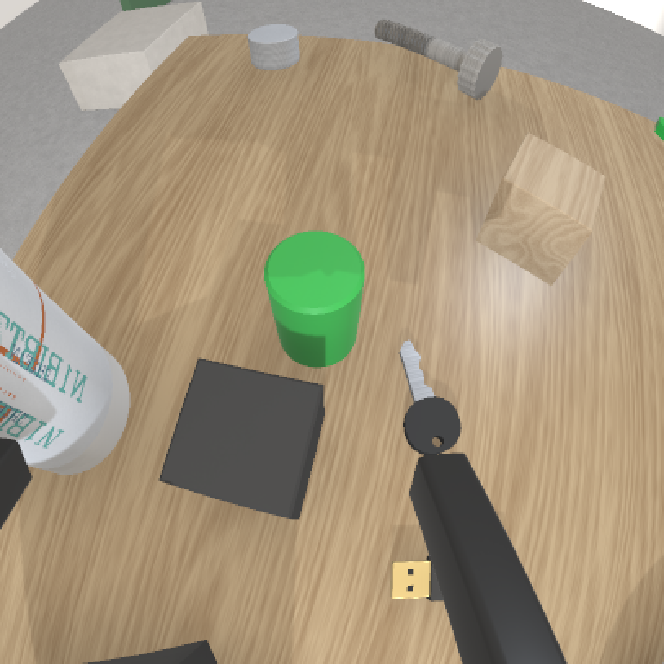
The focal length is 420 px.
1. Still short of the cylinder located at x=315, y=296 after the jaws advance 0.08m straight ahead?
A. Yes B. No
B
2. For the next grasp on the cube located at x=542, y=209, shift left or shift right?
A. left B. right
B
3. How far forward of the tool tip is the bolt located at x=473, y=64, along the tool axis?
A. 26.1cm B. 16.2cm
B
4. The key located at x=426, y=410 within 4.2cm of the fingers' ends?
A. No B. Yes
A
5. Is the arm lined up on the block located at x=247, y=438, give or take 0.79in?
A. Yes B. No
A
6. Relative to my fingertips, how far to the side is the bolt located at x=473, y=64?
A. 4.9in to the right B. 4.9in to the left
A
